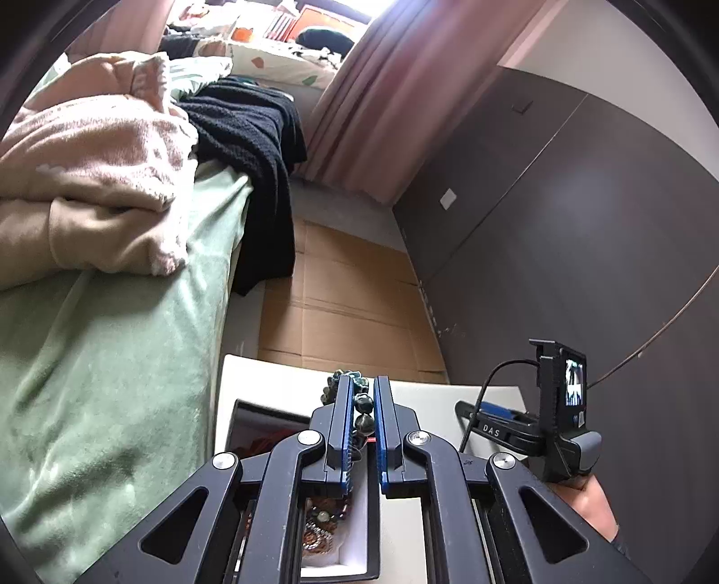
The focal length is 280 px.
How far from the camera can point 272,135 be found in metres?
0.54

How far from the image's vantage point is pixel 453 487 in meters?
0.05

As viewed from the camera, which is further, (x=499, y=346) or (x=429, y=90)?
(x=429, y=90)

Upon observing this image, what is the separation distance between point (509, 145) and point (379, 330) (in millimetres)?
948

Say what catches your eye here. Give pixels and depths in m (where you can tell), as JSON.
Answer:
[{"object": "green sheet", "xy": [104, 360]}, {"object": "open black jewelry box", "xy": [360, 530], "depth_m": 0.147}, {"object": "dark green bead bracelet", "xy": [362, 407]}]

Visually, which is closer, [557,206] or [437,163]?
[557,206]

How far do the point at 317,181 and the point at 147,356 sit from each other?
55.47 inches

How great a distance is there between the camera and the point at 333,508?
0.16 meters

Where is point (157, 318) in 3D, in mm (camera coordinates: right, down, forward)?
(-192, 6, 208)

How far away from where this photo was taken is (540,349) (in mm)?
216

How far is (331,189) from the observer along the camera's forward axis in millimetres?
1462

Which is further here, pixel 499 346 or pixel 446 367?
pixel 446 367

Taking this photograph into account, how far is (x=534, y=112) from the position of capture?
29.36 inches

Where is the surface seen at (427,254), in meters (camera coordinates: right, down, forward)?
(0.316, -0.276, 1.282)

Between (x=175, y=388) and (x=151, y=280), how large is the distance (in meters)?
0.12

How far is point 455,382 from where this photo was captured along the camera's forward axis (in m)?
0.97

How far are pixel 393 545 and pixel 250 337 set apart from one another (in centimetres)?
66.2

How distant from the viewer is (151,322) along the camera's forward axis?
20.2cm
